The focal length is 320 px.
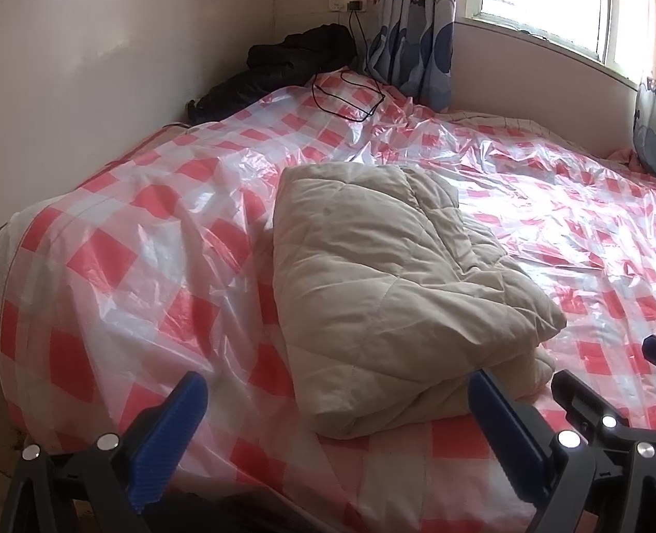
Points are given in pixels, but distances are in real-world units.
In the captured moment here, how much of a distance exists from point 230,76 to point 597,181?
130.3cm

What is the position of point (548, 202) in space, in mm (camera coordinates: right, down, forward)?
(544, -169, 646)

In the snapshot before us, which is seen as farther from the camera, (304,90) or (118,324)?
(304,90)

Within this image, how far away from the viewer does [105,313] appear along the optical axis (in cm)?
23.0

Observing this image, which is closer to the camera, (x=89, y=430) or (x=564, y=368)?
(x=89, y=430)

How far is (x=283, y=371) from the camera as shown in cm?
28.8

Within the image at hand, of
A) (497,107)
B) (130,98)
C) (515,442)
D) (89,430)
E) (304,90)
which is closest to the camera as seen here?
(515,442)

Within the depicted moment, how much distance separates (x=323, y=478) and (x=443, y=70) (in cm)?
123.6

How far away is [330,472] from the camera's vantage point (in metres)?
0.218

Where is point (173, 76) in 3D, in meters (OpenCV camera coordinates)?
(-0.429, -0.533, 0.697)

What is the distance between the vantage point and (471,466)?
8.45 inches

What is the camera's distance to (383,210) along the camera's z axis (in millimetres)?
301

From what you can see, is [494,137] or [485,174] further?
[494,137]

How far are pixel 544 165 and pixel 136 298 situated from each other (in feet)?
3.407

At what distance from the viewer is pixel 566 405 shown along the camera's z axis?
11.0cm

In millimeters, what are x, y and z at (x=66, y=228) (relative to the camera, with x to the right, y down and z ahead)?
(-269, -44, 245)

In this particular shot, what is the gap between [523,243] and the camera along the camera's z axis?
51.0cm

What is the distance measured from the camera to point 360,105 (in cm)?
89.0

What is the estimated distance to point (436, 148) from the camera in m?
0.830

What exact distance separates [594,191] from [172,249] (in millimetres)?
1109

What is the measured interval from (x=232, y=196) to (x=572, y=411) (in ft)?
1.362

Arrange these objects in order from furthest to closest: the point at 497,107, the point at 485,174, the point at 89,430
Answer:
the point at 497,107 → the point at 485,174 → the point at 89,430

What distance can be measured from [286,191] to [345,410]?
26.7 cm
